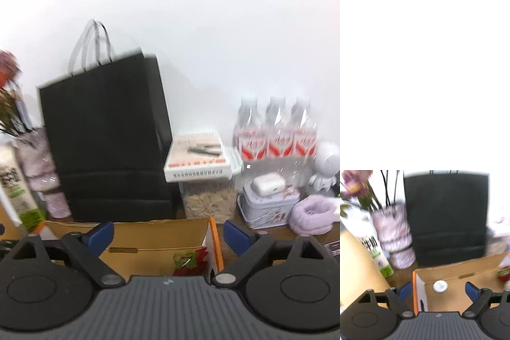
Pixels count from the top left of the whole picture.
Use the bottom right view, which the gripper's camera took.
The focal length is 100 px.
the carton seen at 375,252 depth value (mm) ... 293
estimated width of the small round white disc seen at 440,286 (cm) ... 4.6
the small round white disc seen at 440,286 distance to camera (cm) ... 30.8
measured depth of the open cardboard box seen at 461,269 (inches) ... 12.6
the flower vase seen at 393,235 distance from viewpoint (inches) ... 11.6
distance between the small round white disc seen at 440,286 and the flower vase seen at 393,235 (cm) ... 21.0
